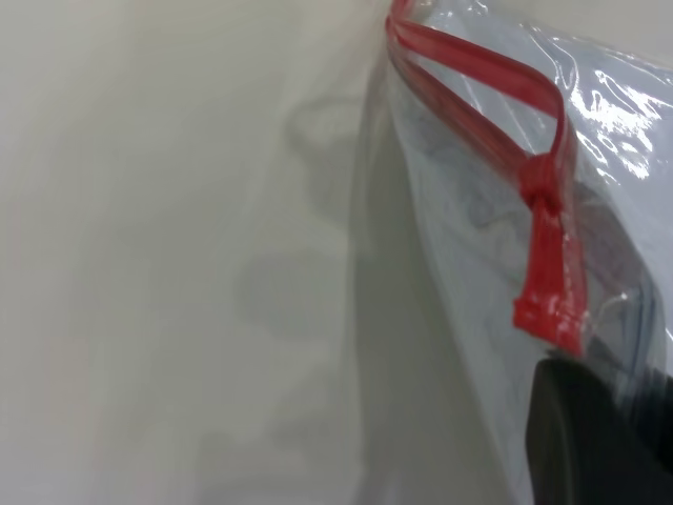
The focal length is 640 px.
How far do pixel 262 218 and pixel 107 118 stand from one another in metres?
0.09

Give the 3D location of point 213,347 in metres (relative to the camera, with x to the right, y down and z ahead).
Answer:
(-0.048, 0.033, 0.240)

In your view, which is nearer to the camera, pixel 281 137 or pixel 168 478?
pixel 168 478

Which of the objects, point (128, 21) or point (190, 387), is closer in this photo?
point (190, 387)

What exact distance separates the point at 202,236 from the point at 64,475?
10.4cm

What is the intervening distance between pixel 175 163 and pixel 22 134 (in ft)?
0.23

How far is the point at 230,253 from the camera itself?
0.27 m

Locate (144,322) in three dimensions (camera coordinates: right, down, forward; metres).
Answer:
(-0.075, 0.023, 0.244)

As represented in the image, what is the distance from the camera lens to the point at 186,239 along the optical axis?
26.7cm

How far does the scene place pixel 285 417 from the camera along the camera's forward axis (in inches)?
8.90

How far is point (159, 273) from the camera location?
25.7 cm

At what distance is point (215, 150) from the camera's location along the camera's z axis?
29.6 centimetres

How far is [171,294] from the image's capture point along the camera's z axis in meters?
0.25

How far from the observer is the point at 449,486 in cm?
21.9

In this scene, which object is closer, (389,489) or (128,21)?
(389,489)

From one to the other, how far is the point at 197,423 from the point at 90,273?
0.255 feet

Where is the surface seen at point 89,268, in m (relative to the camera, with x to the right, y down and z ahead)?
(-0.100, 0.003, 0.256)

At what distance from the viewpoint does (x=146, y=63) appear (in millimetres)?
326

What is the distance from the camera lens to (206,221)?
0.27 meters

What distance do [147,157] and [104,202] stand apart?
30mm

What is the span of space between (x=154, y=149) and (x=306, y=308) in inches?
4.24
